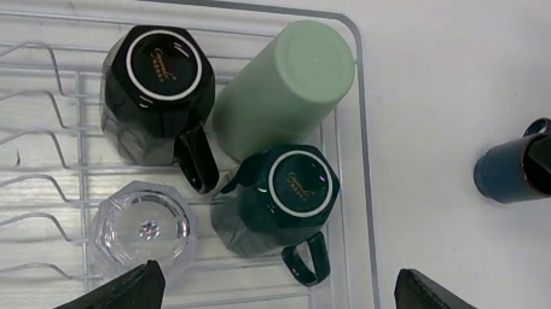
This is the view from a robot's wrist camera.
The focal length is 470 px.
Question: Would the centre of the photo get closer to the black mug at x=157, y=91 if the black mug at x=157, y=91 were nudged slightly rightward?
Answer: yes

Question: After the wrist spins the camera half a turn around its viewing axis, where would the black mug at x=157, y=91 be relative to the dark green mug at x=274, y=196: left or right?
Answer: right

